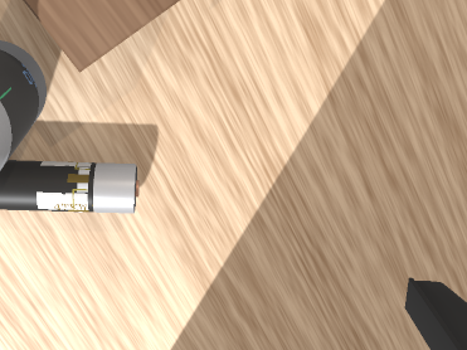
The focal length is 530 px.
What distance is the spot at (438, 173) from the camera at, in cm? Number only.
24.1
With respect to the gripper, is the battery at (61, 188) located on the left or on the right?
left
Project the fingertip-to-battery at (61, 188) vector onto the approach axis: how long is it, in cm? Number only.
10.4
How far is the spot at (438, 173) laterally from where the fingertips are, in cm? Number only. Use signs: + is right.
+11.5
